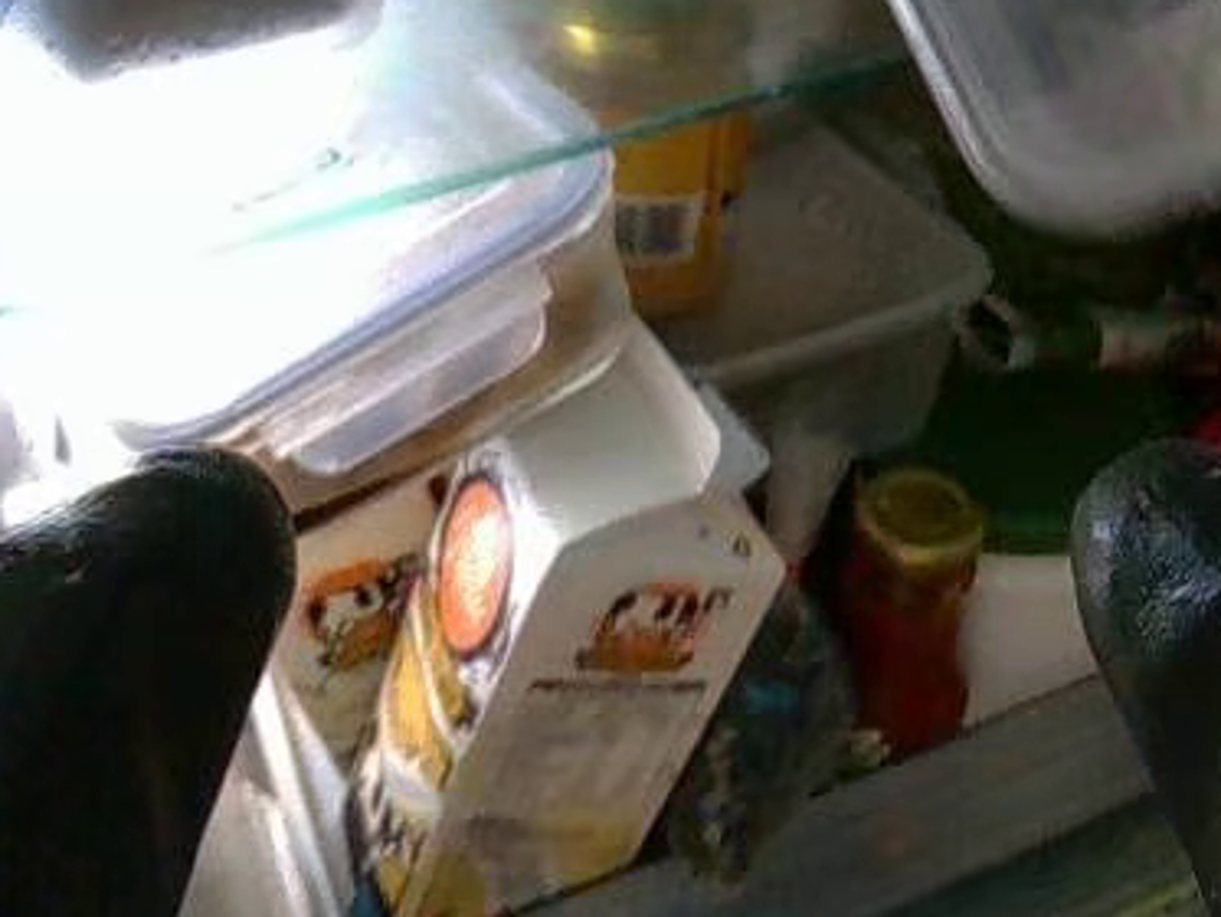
Compared to 3.5 inches, is the red-lidded jar at (911,551) wider?
=> No
Depth estimate for the red-lidded jar at (911,551), please. Measure in inches.
=> ~14.8 inches
Give me the depth of the milk carton at (594,591). Measure in inches.
=> ~12.6 inches
